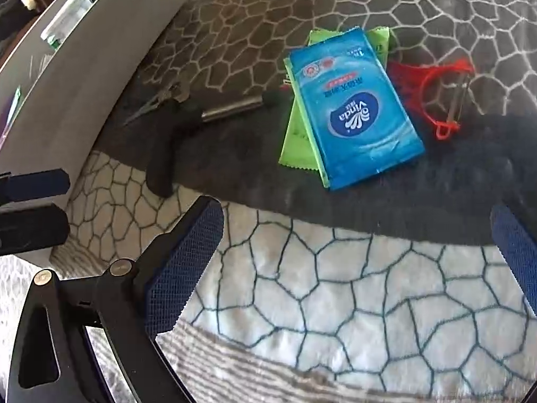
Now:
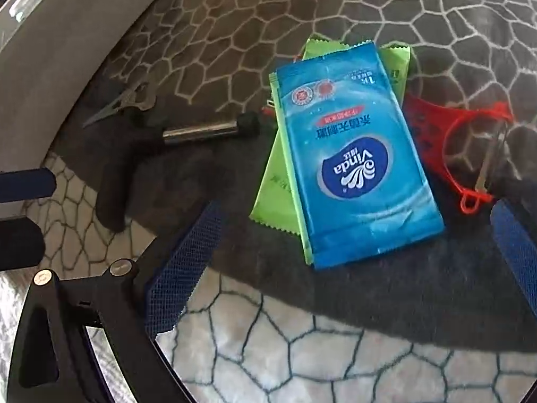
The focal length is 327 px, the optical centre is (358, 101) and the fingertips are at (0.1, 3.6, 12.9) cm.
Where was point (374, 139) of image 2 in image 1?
[366, 93]
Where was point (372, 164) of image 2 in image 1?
[367, 110]
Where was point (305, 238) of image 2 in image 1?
[322, 170]
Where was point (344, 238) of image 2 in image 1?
[351, 165]
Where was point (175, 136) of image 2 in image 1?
[212, 115]
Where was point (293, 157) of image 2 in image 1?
[308, 114]
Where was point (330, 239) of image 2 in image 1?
[341, 168]
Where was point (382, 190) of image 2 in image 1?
[376, 127]
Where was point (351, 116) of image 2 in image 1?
[348, 79]
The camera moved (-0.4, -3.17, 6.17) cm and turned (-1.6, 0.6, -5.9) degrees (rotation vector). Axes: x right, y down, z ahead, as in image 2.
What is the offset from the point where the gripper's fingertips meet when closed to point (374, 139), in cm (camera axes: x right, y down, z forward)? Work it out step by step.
Match in image 1: (366, 93)
Lens distortion: small
Without the rotation = (366, 93) rotated by (1.6, -0.6, 5.9) degrees = (364, 85)
Disparity in y = 85 - 139 = -54 px
Pixels from centre = 85 - 101 = -16 px
Depth = (focal length * move down - pixels from centre * move ahead) / disparity = (327 * (-3.17) - (-16) * 6.17) / (-54) = (-1036.59 - (-98.72)) / (-54) = -937.87 / (-54) = 17.4 cm
Right of the camera = (x - centre x) * depth / focal length = (374 - 358) * 17.4 / 327 = 0.9 cm
Down from the camera = (y - centre y) * depth / focal length = (139 - 101) * 17.4 / 327 = 2.0 cm
Offset = (right, down, depth) - fingertips = (0.9, 2.0, 17.4) - (0.1, 3.6, 12.9) = (0.8, -1.6, 4.5) cm
Between the fingers? no
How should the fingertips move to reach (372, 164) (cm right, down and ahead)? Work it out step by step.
Match in image 1: (367, 110)
Lens distortion: small
Without the rotation = (367, 110) rotated by (1.6, -0.6, 5.9) degrees = (363, 102)
Disparity in y = 102 - 164 = -62 px
Pixels from centre = 102 - 101 = 1 px
Depth = (focal length * move down - pixels from centre * move ahead) / disparity = (327 * (-3.17) - 1 * 6.17) / (-62) = (-1036.59 - 6.17) / (-62) = -1042.76 / (-62) = 16.8 cm
Right of the camera = (x - centre x) * depth / focal length = (372 - 358) * 16.8 / 327 = 0.7 cm
Down from the camera = (y - centre y) * depth / focal length = (164 - 101) * 16.8 / 327 = 3.2 cm
Offset = (right, down, depth) - fingertips = (0.7, 3.2, 16.8) - (0.1, 3.6, 12.9) = (0.6, -0.4, 3.9) cm
Between the fingers? no
